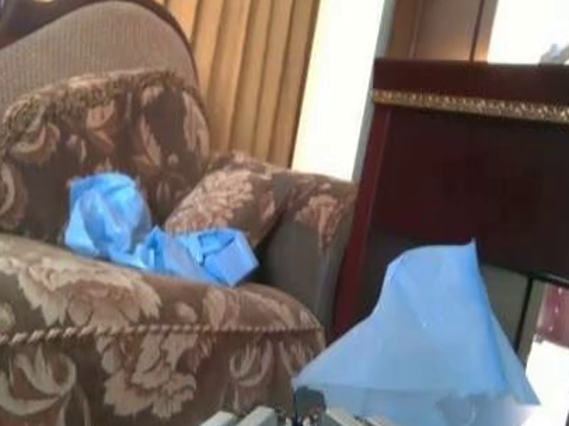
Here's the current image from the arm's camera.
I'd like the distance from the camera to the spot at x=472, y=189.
It's 56.1 centimetres away.
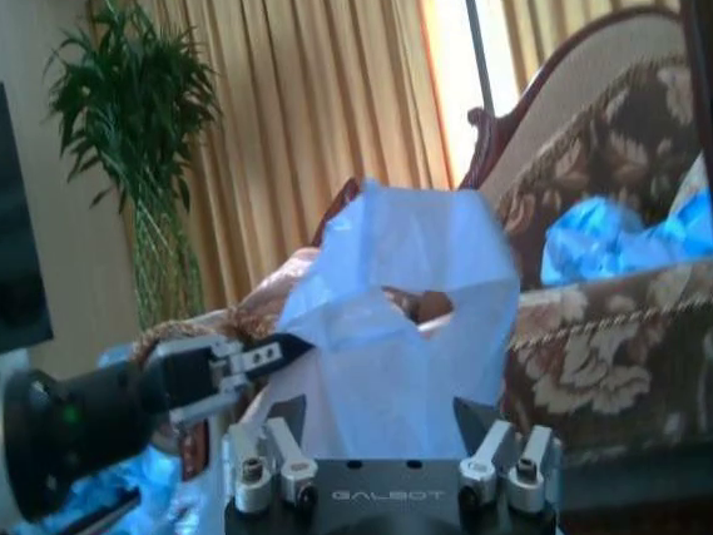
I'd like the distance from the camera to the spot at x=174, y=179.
It's 210.6 centimetres away.
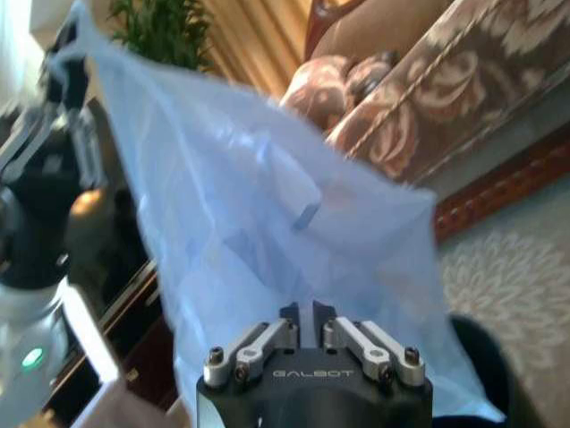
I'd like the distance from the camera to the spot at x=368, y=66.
It's 131.8 centimetres away.
